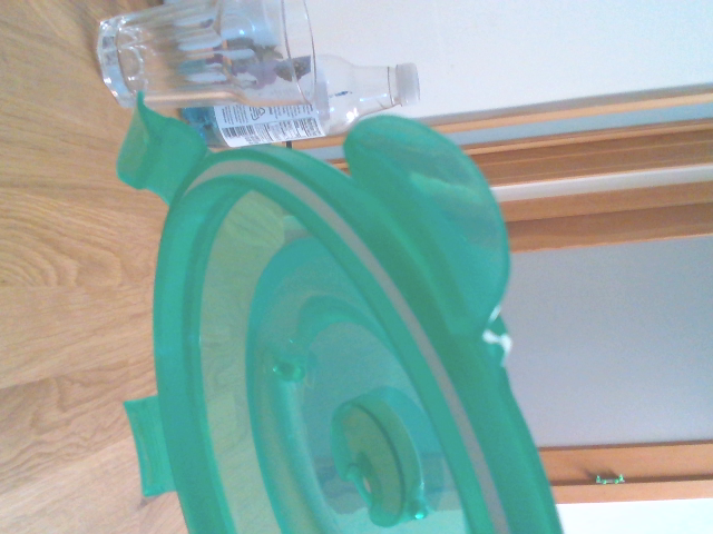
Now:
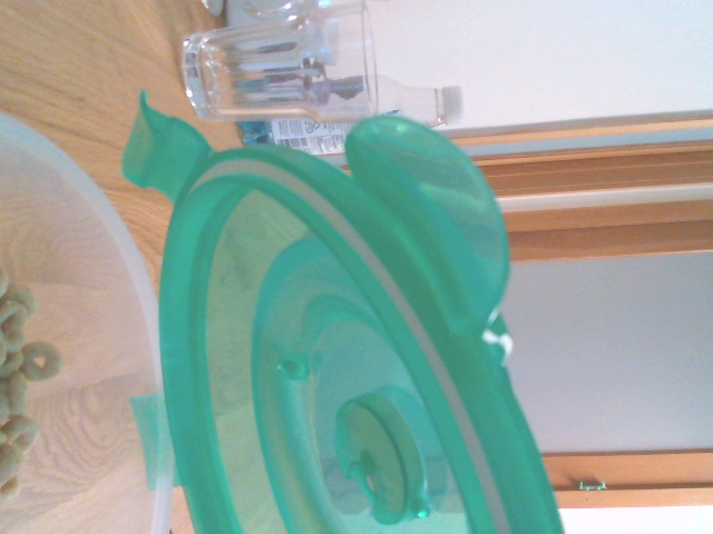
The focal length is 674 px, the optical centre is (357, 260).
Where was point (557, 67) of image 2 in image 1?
[547, 42]
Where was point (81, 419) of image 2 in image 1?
out of view
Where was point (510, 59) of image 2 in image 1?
[496, 35]
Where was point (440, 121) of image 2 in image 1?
[394, 103]
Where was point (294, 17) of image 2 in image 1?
out of view
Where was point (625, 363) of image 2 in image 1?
[642, 351]
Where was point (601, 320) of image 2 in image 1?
[615, 308]
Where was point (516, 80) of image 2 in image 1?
[504, 58]
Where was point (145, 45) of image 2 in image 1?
[43, 29]
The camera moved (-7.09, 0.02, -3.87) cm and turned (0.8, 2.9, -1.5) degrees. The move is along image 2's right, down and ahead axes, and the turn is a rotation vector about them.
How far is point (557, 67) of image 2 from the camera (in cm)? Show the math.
Same point in image 1: (547, 42)
Lens distortion: small
Without the rotation = (547, 42) rotated by (-0.8, -2.9, 1.5) degrees = (515, 60)
Shift in x = 515 − 557 = -42 px
Pixels from centre = 515 − 357 = 158 px
Depth = (focal length × move right − pixels from centre × move ahead) / shift = (674 × (-7.09) − 158 × (-3.87)) / (-42) = (-4778.66 − (-611.46)) / (-42) = -4167.2 / (-42) = 99.2 cm
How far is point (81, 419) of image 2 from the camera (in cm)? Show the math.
Same point in image 1: out of view, so can't triangulate
Depth by eye ≈ 35.0 cm
